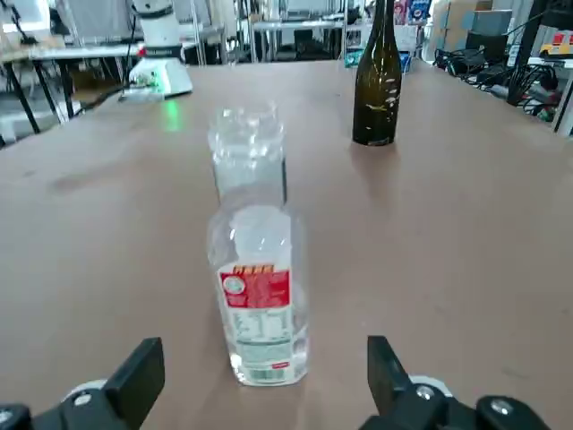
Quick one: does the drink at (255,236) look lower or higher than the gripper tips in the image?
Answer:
The drink at (255,236) is higher in the image.
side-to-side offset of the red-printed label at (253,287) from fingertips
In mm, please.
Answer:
About 12 mm to the left, I think.
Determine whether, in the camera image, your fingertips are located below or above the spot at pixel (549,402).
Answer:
In the camera image, the fingertips are above the spot at pixel (549,402).
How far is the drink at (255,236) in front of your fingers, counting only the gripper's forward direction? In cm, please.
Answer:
The drink at (255,236): 4.4 cm.
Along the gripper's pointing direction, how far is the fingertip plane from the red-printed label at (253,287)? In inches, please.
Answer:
2.0 in in the pointing direction.
